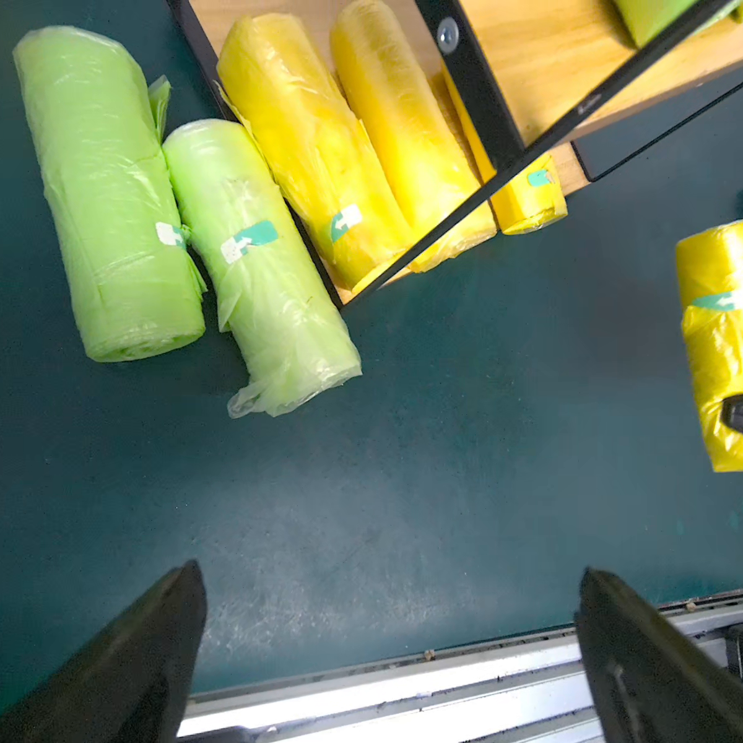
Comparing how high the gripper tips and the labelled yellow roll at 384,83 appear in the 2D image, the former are lower.
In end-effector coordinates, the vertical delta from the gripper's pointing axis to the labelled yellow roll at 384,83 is 111 mm up.
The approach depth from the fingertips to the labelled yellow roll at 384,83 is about 214 mm.
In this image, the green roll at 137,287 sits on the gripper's left.
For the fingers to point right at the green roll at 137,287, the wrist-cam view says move up.
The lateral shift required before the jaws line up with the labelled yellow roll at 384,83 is 5 mm to the left.
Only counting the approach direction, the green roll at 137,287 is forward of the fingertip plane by 110 mm.
